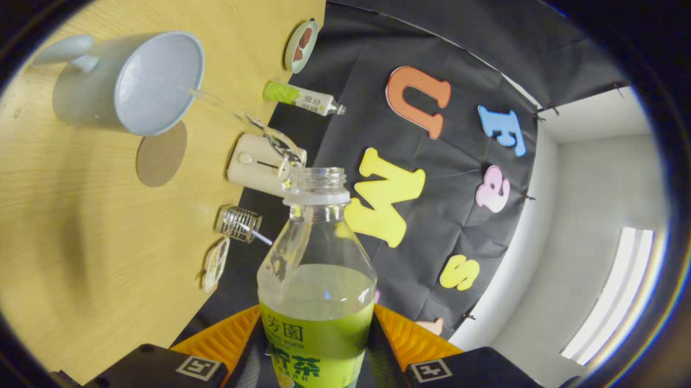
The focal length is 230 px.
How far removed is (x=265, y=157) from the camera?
45.5 cm

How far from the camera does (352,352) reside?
9.3cm

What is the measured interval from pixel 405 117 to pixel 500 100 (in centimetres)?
65.1

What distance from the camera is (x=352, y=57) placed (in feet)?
2.403

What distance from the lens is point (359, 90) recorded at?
76.4 cm

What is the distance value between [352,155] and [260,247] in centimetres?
49.0

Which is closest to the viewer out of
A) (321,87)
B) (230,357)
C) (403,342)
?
(230,357)

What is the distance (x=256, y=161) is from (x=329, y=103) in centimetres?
22.6

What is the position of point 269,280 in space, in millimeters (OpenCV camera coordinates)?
(-35, 45, 96)

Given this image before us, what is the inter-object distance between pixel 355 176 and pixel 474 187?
1.857 feet

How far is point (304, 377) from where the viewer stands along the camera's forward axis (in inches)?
3.37

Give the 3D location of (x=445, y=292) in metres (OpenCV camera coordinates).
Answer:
(0.516, 0.546, 0.988)

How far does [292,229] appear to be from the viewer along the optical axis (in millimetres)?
105

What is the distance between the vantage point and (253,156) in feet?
1.468

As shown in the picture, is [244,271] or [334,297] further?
[244,271]

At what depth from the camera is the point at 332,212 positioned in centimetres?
10.6

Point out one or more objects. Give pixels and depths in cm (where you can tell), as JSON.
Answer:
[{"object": "wire whisk", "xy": [240, 224]}, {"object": "small dish", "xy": [300, 45]}, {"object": "cup", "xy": [130, 85]}, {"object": "bottle", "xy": [315, 287], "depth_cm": 9.1}, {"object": "coaster", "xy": [161, 153]}, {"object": "bench", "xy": [69, 237]}]

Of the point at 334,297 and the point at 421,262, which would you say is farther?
the point at 421,262
